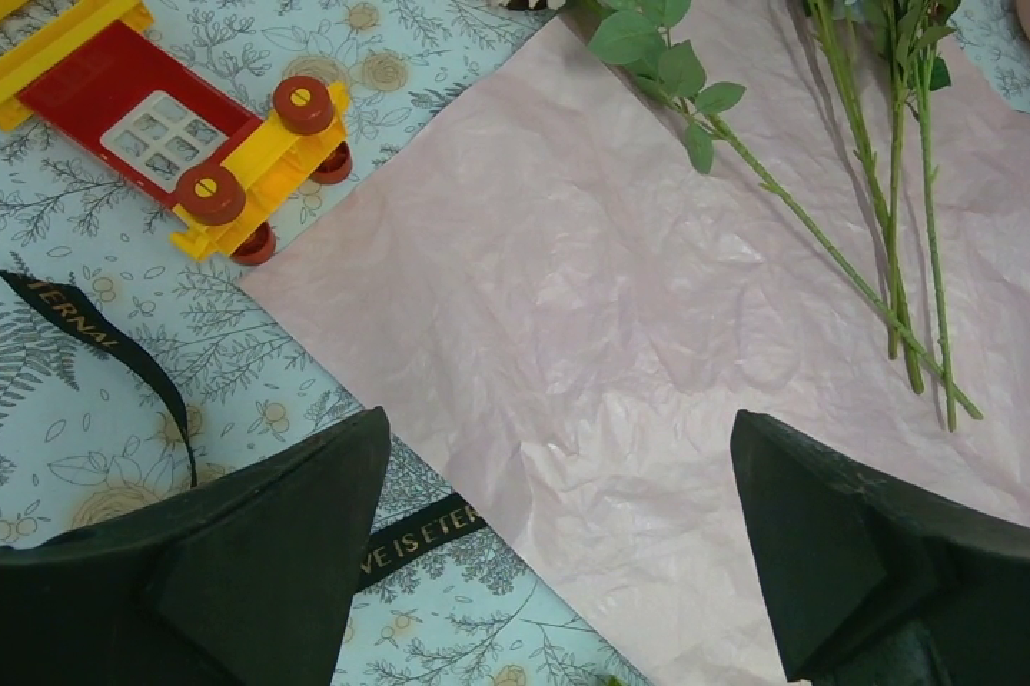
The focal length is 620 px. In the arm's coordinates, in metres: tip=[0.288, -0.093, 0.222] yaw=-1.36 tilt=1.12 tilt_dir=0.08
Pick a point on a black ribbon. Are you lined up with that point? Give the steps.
Black ribbon: at (57, 300)
Going straight down, the gripper lands at: (471, 464)
Gap right in the picture ≈ -0.208 m
Gap up in the picture ≈ 0.076 m
Picture right, in the arm's axes = (cos(yaw), sin(yaw)) = (cos(-1.36), sin(-1.36)) = (0.209, -0.978)
Picture up, in the arm's axes = (-sin(yaw), cos(yaw)) = (0.978, 0.209)
Move = gap right · picture right + gap up · picture up = -0.208 · (0.209, -0.978) + 0.076 · (0.978, 0.209) = (0.031, 0.219) m
Target = tip + move = (0.288, -0.093) + (0.031, 0.219) = (0.319, 0.126) m
Length of the move = √(0.031² + 0.219²) = 0.221 m
Lined up (within 0.02 m)? 0.221 ≥ 0.02, so no
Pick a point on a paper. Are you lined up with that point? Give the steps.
Paper: at (562, 296)
Going straight down, the gripper lands at: (471, 464)
Gap right in the picture ≈ 0.052 m
Gap up in the picture ≈ 0.101 m
Picture right, in the arm's axes = (cos(yaw), sin(yaw)) = (cos(-1.36), sin(-1.36)) = (0.209, -0.978)
Picture up, in the arm's axes = (-sin(yaw), cos(yaw)) = (0.978, 0.209)
Move = gap right · picture right + gap up · picture up = 0.052 · (0.209, -0.978) + 0.101 · (0.978, 0.209) = (0.110, -0.030) m
Target = tip + move = (0.288, -0.093) + (0.110, -0.030) = (0.398, -0.123) m
Length of the move = √(0.110² + (-0.030)²) = 0.114 m
Lined up (within 0.02 m)? 0.114 ≥ 0.02, so no
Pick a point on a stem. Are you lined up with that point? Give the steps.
Stem: at (727, 135)
Going straight down, the gripper lands at: (471, 464)
Gap right in the picture ≈ 0.156 m
Gap up in the picture ≈ 0.211 m
Picture right, in the arm's axes = (cos(yaw), sin(yaw)) = (cos(-1.36), sin(-1.36)) = (0.209, -0.978)
Picture up, in the arm's axes = (-sin(yaw), cos(yaw)) = (0.978, 0.209)
Move = gap right · picture right + gap up · picture up = 0.156 · (0.209, -0.978) + 0.211 · (0.978, 0.209) = (0.239, -0.108) m
Target = tip + move = (0.288, -0.093) + (0.239, -0.108) = (0.527, -0.201) m
Length of the move = √(0.239² + (-0.108)²) = 0.262 m
Lined up (within 0.02 m)? 0.262 ≥ 0.02, so no
